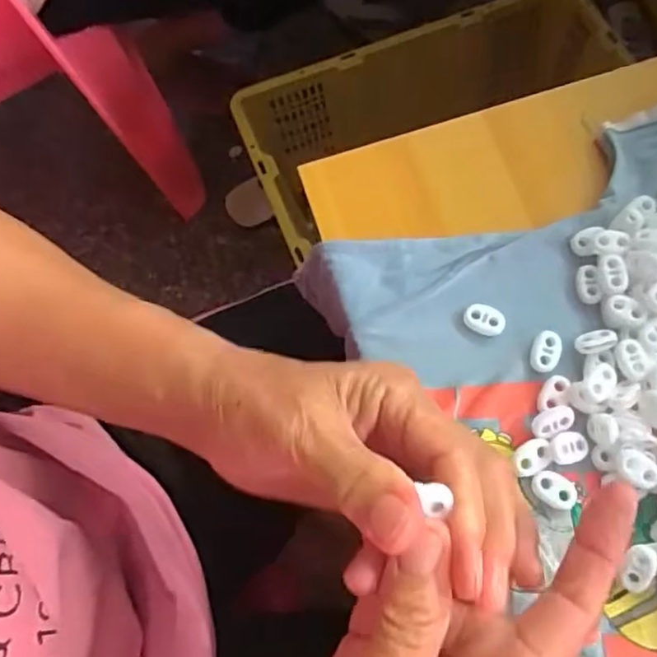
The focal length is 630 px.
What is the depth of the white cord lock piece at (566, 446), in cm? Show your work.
Opposite edges: (549, 447), (588, 447)
True size ~ 2.0 cm
Size in the image = 588 - 549 = 39 px
Distance from the camera = focal length * true size / size in the image = 630 * 2.0 / 39 = 32.3 cm
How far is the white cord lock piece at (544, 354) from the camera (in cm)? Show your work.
Opposite edges: (545, 330), (545, 373)
True size ~ 2.3 cm
Size in the image = 373 - 330 = 43 px
Distance from the camera = focal length * true size / size in the image = 630 * 2.3 / 43 = 33.7 cm
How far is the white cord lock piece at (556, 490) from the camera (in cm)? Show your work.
Opposite edges: (532, 476), (574, 504)
True size ~ 2.5 cm
Size in the image = sqrt((574 - 532)**2 + (504 - 476)**2) = 50 px
Distance from the camera = focal length * true size / size in the image = 630 * 2.5 / 50 = 31.5 cm
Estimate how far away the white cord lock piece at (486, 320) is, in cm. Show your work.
Opposite edges: (462, 320), (506, 320)
True size ~ 2.4 cm
Size in the image = 506 - 462 = 44 px
Distance from the camera = focal length * true size / size in the image = 630 * 2.4 / 44 = 34.4 cm
